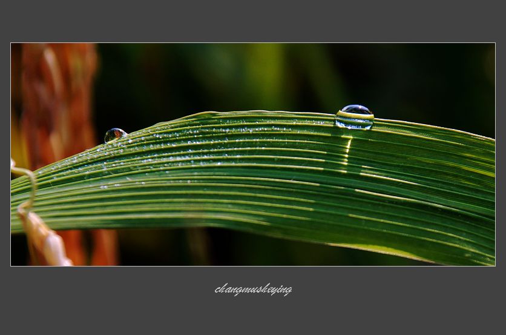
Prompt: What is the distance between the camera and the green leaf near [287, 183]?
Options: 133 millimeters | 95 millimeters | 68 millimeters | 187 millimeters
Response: 68 millimeters

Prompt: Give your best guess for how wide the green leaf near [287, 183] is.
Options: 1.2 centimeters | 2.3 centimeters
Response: 1.2 centimeters

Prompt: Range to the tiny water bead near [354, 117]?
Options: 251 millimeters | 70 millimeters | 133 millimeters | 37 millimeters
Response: 70 millimeters

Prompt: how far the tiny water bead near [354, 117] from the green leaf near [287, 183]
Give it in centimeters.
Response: 1.0 centimeters

